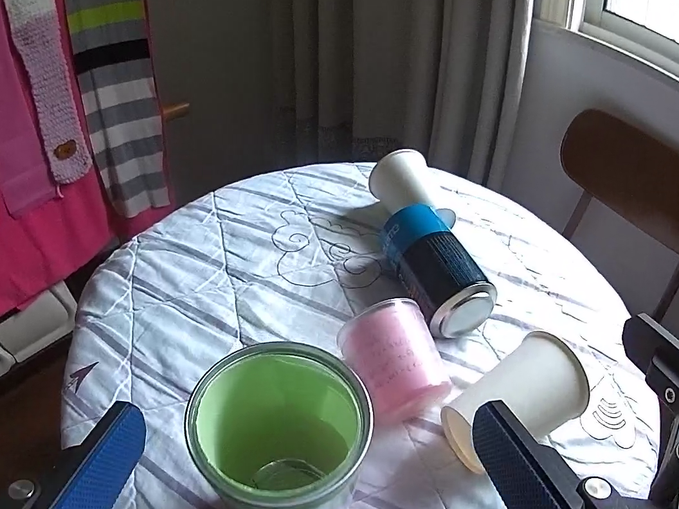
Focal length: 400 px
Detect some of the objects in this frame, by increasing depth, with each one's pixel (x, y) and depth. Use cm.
- white paper cup: [542, 382]; 20.7 cm
- pink cup: [389, 345]; 24.8 cm
- blue black can: [454, 297]; 27.8 cm
- white paper cup: [402, 178]; 38.4 cm

